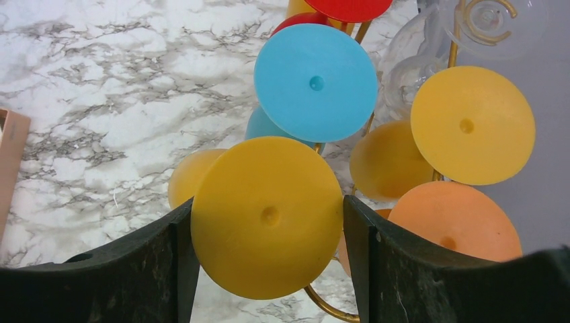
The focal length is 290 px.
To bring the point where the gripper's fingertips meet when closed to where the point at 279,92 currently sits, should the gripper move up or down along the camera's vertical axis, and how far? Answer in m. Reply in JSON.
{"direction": "up", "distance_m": 0.057}

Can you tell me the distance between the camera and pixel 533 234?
0.383 metres

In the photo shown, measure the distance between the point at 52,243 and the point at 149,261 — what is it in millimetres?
540

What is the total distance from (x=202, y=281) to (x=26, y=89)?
1.541 ft

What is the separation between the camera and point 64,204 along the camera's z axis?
1.606ft

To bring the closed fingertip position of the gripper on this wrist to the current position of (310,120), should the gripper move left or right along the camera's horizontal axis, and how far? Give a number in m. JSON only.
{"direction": "right", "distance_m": 0.018}

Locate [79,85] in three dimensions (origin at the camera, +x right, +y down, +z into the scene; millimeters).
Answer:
(-378, -141, 526)

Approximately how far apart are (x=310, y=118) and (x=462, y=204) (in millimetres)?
104

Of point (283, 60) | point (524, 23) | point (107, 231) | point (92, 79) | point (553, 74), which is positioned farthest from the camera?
point (92, 79)

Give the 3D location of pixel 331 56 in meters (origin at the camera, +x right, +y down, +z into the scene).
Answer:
(0.026, -0.063, 0.171)

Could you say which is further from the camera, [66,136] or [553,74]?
[66,136]

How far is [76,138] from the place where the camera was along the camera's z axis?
20.06 inches

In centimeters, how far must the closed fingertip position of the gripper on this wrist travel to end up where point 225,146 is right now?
38.3

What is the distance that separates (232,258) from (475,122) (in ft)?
0.539

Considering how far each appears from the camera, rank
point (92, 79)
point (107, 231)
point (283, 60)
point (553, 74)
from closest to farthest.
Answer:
point (283, 60), point (553, 74), point (107, 231), point (92, 79)

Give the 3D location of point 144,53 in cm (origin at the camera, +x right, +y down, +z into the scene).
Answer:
(-26.5, -20.5, 54.1)

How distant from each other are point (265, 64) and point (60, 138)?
1.712 ft

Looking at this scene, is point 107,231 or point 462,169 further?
point 107,231

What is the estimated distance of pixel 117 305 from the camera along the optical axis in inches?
2.62

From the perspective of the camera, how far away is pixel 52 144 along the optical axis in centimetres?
50.6

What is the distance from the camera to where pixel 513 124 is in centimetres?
18.0

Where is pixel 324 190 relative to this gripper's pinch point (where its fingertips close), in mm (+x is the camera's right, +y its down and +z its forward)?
(23, -6, -12)

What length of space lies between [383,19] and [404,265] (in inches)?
23.82

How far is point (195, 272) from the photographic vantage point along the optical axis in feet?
0.399

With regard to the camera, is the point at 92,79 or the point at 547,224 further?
the point at 92,79

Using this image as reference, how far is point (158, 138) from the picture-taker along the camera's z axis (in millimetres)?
513

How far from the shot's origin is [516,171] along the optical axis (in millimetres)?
174
